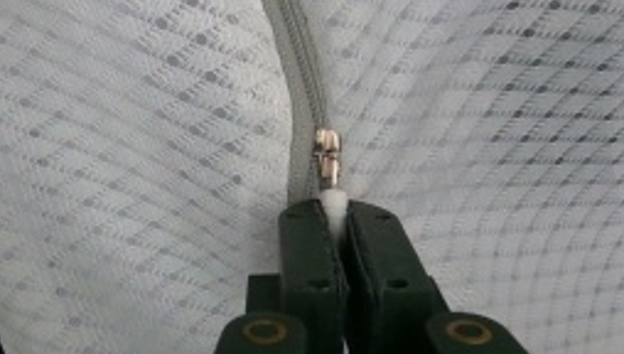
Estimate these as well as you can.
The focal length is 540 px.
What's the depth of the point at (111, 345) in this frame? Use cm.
14.8

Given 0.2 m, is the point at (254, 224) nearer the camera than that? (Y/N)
Y.

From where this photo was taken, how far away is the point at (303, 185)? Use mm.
129

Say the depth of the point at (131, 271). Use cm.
14.3

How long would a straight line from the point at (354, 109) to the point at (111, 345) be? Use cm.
9.5

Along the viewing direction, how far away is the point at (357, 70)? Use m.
0.130

